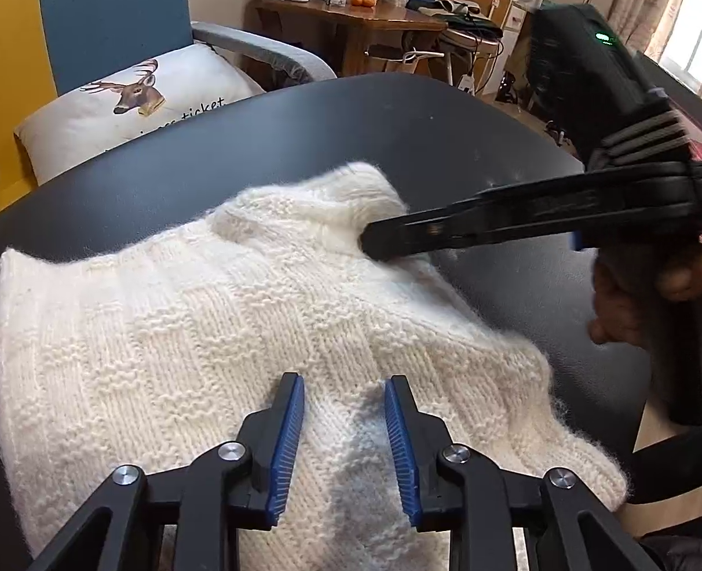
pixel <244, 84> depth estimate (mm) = 637
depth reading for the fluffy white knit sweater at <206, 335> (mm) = 130
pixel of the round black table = <402, 127>
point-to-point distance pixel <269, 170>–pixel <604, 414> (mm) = 344
